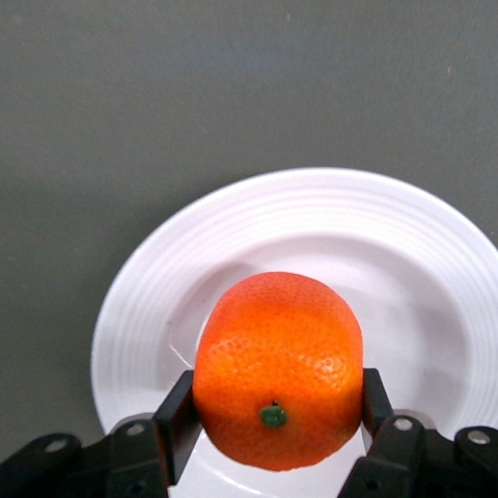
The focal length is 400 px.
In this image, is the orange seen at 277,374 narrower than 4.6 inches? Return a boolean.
True
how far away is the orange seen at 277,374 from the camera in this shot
Roughly 5.1 inches.
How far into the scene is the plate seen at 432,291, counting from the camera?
Roughly 8.1 inches.
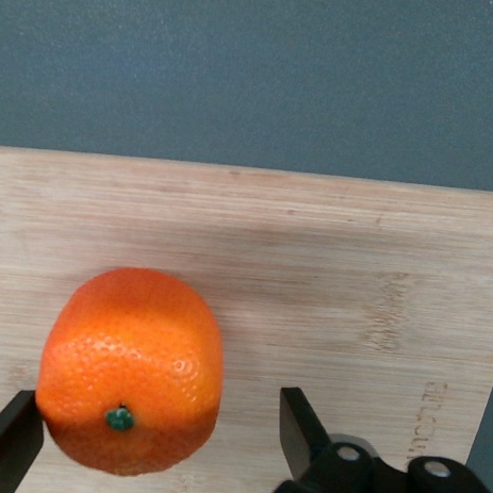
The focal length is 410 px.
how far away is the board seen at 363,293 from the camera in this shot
Roughly 6.8 inches.
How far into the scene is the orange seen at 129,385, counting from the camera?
Roughly 4.9 inches.
